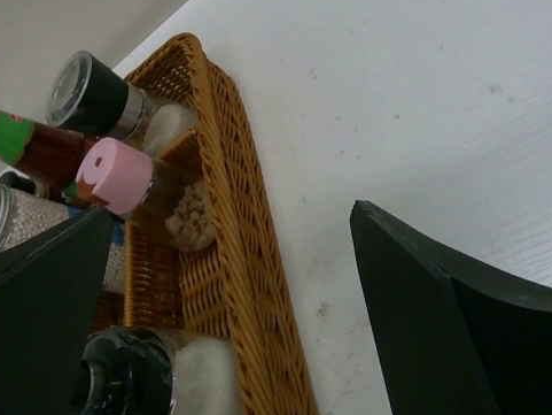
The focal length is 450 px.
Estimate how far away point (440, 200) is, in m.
0.264
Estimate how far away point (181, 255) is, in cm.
38.3
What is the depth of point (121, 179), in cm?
30.2
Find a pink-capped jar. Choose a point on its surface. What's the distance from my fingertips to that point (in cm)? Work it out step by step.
Where the fingertips would meet: pixel (230, 213), depth ≈ 14.9 cm
Pink-capped jar: pixel (119, 178), depth ≈ 30.1 cm
Ahead = object depth − fingertip depth = 30.1 − 14.9 = 15.2 cm
Right of the fingertips ≈ -7.9 cm
Down from the fingertips ≈ -0.3 cm
Distance = √(ahead² + right² + down²) = √(15.2² + (-7.9)² + (-0.3)²) = 17.1 cm
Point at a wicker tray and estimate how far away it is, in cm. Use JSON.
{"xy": [226, 289], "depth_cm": 26.3}
